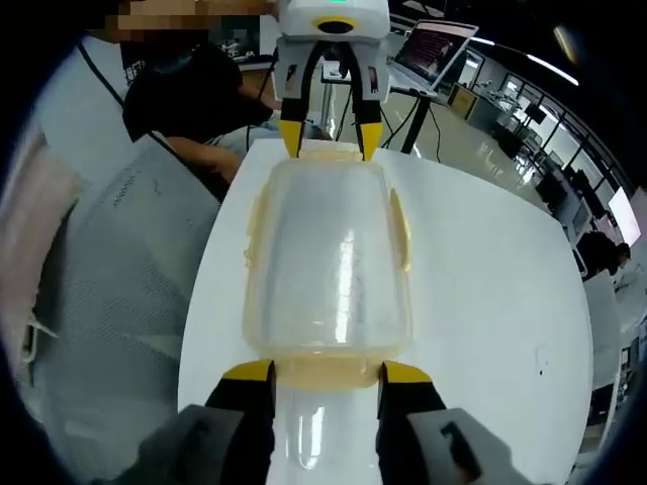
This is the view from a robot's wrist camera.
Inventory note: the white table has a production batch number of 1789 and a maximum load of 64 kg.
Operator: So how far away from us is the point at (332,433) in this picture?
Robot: about 6.7 inches
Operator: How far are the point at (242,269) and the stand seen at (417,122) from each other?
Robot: about 27.2 inches
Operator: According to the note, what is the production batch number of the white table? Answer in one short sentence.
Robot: The white table's production batch number is 1789.
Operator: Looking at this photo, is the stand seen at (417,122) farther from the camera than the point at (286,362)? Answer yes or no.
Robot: yes
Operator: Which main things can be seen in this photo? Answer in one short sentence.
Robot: A clear plastic container on a white table, black grippers with yellow tips, an open laptop, a seated person in dark clothes and a mesh-backed chair are in view.
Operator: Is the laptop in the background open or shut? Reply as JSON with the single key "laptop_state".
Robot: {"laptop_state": "open"}
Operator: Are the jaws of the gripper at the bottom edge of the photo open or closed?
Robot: Open, on either side of the container
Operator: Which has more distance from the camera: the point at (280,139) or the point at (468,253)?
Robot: the point at (280,139)
